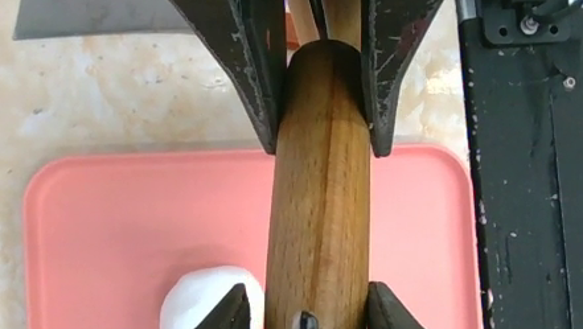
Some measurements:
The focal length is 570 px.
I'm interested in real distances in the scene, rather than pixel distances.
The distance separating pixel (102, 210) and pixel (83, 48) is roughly 113 mm.
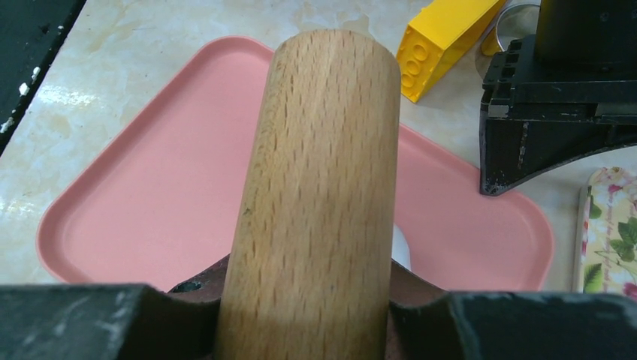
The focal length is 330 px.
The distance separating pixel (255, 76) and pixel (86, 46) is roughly 147 mm.
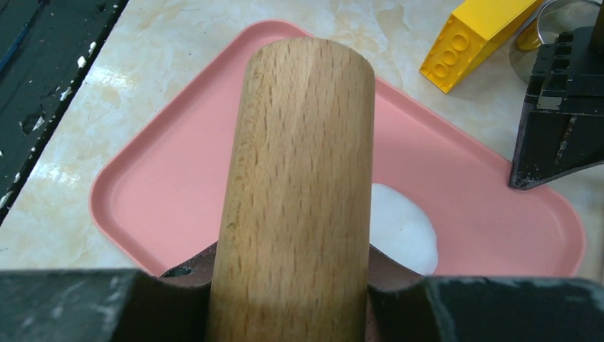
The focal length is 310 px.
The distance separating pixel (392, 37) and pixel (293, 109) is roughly 254 mm.
